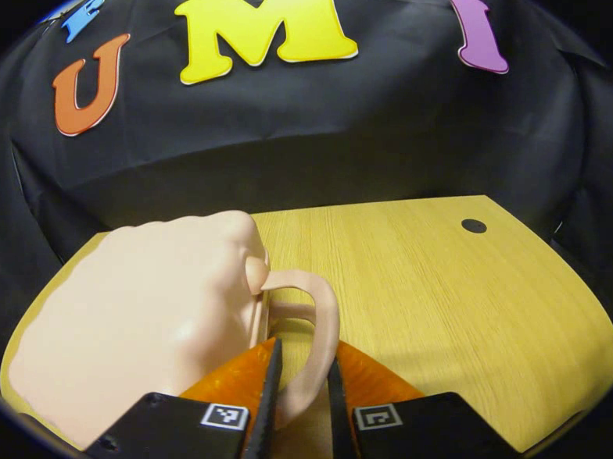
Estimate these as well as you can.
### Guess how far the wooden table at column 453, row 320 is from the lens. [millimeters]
223

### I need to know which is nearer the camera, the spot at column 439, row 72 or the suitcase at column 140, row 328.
suitcase at column 140, row 328

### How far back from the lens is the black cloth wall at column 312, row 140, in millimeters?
418

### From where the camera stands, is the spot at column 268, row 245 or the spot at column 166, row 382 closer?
spot at column 166, row 382

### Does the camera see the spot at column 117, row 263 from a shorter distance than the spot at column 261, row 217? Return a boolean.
True

